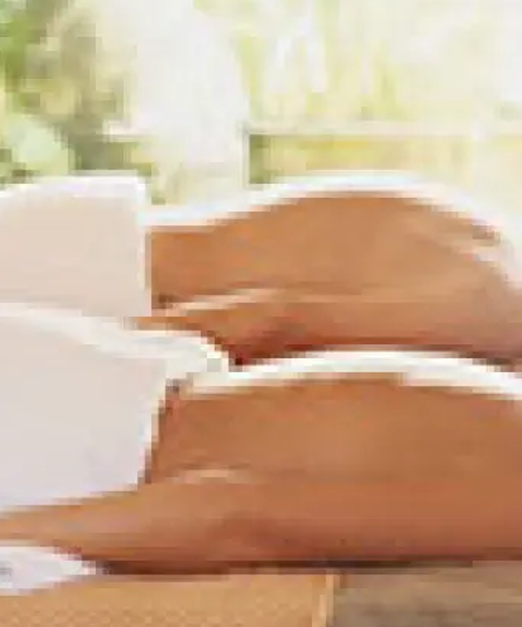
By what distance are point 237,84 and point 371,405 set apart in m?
4.43

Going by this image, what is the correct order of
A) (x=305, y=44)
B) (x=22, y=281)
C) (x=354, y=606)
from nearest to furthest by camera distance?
(x=354, y=606) < (x=22, y=281) < (x=305, y=44)

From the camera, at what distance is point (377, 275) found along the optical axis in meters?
4.69

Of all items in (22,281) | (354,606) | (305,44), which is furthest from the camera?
(305,44)

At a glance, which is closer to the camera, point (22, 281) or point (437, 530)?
point (437, 530)

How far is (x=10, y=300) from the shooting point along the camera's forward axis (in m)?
4.54

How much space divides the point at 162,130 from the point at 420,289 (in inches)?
131

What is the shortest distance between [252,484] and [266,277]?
4.71 feet

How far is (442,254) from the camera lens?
15.3ft

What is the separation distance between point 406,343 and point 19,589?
1424mm

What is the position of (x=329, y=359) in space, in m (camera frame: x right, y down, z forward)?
(0.06, 0.04, 3.55)

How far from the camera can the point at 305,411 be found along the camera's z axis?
11.1 ft

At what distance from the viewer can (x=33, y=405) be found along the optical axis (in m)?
3.45

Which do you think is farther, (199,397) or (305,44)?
(305,44)

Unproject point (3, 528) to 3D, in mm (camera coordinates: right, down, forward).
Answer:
(-216, 181, 3331)

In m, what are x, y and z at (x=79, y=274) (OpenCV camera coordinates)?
(-0.21, -0.05, 4.59)

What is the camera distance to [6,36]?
7.79 metres

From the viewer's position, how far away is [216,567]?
3362mm

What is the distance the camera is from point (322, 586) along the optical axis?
3.20m

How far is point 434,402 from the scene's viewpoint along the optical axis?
340cm

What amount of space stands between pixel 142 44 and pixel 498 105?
0.71 meters

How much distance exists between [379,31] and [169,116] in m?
0.48
